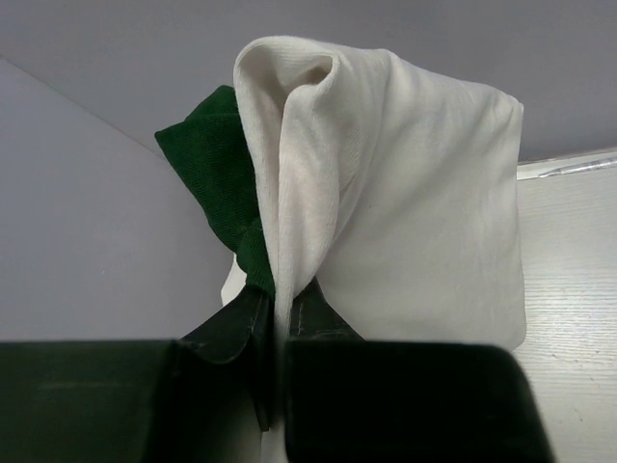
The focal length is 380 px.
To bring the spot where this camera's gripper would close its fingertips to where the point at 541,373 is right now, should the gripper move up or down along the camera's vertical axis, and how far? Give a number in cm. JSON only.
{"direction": "down", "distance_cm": 12.6}

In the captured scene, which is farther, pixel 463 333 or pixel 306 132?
pixel 463 333

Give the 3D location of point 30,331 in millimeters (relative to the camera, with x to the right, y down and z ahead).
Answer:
(-254, 90, 351)

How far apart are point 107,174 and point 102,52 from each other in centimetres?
14.9

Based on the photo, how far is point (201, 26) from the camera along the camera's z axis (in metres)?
0.29

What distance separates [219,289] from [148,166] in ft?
0.71

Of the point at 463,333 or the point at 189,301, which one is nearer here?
the point at 463,333

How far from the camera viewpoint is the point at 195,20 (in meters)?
0.29

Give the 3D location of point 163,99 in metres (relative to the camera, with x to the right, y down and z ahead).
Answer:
(-0.143, -0.140, 0.390)

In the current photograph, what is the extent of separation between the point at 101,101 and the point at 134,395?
17.51 inches

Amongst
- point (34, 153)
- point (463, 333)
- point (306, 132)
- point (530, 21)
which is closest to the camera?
point (306, 132)

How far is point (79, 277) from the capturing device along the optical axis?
0.40 metres

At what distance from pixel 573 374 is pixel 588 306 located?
71 millimetres

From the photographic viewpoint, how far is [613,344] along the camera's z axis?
366 millimetres

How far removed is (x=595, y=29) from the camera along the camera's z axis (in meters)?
0.28

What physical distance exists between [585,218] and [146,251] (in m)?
0.51

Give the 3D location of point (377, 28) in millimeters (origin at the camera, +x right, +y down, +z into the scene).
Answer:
(58, -158, 288)

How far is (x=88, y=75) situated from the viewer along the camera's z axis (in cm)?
36.0

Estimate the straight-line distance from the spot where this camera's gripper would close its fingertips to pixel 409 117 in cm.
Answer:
8.8

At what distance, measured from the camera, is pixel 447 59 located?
1.027 ft

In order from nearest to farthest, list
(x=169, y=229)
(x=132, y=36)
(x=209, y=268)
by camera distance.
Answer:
1. (x=132, y=36)
2. (x=169, y=229)
3. (x=209, y=268)

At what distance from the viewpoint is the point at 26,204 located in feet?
1.18

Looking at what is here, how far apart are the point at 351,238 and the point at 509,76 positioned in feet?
0.89

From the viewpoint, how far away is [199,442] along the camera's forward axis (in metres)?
0.05

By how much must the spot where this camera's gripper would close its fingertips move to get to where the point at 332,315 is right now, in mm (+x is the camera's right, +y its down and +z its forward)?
(13, 4, -54)

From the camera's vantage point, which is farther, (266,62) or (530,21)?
(530,21)

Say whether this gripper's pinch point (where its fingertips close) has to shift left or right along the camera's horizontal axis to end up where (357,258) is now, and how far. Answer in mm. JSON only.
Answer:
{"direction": "right", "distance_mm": 30}
